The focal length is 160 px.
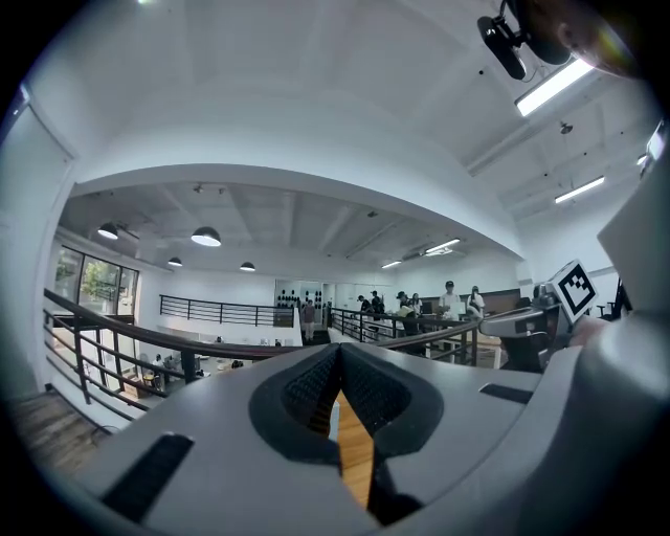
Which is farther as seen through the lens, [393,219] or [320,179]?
[393,219]

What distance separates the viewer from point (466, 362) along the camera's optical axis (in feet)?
4.251

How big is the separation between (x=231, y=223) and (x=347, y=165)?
4461 mm

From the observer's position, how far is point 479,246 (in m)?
4.115

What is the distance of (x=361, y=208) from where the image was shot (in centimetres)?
373.6

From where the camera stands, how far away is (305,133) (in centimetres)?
112.5

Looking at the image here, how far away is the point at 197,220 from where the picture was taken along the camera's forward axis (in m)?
3.712

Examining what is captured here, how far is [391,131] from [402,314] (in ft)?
9.251

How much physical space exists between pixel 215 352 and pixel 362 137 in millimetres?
2127

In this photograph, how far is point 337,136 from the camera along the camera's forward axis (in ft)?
4.046

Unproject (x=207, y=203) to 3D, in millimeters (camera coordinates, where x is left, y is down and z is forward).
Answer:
(3163, -1560, 3127)

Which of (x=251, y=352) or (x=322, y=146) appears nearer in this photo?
(x=251, y=352)

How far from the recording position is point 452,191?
66.12 inches

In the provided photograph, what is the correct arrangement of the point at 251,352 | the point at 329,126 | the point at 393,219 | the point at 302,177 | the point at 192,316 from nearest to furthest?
the point at 251,352
the point at 302,177
the point at 329,126
the point at 393,219
the point at 192,316

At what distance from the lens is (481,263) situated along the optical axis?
13.306 feet

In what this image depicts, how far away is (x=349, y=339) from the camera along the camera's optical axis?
4744 millimetres

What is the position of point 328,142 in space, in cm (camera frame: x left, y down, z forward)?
(6.9, -108.2, 117.5)

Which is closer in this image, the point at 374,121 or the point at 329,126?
the point at 329,126

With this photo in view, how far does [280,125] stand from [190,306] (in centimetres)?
722.4

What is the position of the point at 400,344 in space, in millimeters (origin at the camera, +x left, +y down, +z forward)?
(-463, 565, 1027)

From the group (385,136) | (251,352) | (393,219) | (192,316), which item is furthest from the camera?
(192,316)

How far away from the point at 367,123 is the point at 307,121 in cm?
76.9

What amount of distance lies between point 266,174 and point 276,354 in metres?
1.193
